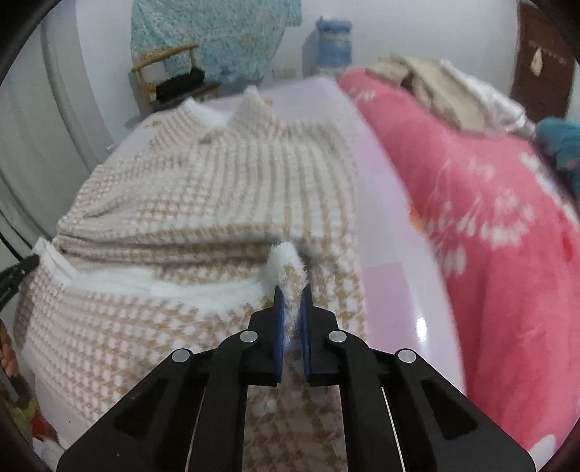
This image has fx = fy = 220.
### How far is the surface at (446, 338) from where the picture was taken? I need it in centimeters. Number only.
12

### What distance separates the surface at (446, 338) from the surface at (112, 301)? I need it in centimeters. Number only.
25

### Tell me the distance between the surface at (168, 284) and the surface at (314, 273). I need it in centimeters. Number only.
11

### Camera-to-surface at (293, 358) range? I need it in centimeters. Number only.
11

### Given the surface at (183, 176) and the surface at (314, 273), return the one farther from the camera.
surface at (183, 176)

